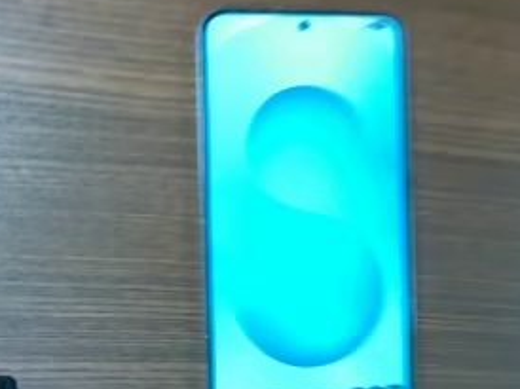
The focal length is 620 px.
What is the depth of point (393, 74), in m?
0.21
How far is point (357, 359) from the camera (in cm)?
20.9
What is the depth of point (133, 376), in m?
0.21
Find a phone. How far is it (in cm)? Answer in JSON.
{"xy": [302, 69], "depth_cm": 20.9}
